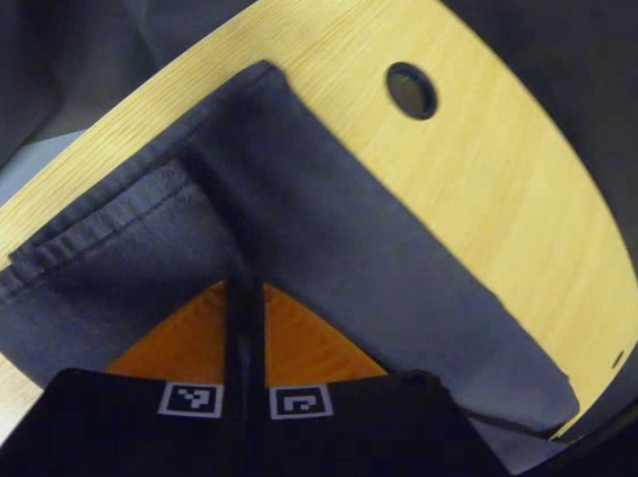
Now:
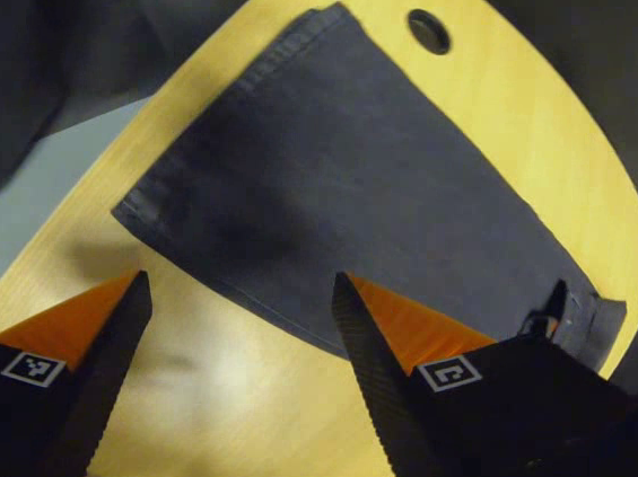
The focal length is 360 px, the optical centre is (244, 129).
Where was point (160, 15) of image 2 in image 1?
[155, 34]
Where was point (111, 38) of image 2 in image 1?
[108, 49]
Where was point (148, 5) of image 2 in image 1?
[139, 22]
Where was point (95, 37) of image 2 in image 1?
[94, 47]
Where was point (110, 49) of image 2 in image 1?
[107, 57]
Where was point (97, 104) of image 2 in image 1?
[95, 105]
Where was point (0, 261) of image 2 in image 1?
out of view
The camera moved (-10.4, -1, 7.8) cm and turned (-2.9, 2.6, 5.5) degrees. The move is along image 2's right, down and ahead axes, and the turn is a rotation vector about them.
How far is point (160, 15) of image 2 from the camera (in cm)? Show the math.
Match in image 1: (155, 34)
Lens distortion: too large to triangulate
Depth by eye ≈ 62.7 cm
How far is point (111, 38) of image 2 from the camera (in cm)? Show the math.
Match in image 1: (108, 49)
Lens distortion: too large to triangulate
Depth by eye ≈ 68.9 cm
